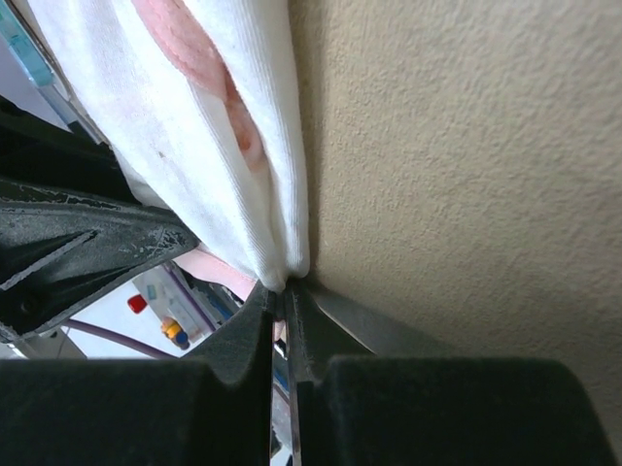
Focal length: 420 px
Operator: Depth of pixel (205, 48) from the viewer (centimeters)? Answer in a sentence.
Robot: The distance from the camera to pixel (205, 48) is 7.6 cm.
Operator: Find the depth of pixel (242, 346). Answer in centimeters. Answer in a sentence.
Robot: Pixel (242, 346) is at a depth of 8.3 cm.
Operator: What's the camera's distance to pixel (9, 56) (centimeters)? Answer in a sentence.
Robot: In camera coordinates, pixel (9, 56) has a depth of 49.6 cm.
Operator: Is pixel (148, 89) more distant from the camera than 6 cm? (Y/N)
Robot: Y
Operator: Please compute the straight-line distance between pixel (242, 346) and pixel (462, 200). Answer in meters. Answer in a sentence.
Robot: The distance of pixel (242, 346) from pixel (462, 200) is about 0.049 m.
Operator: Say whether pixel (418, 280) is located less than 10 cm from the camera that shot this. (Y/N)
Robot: Y
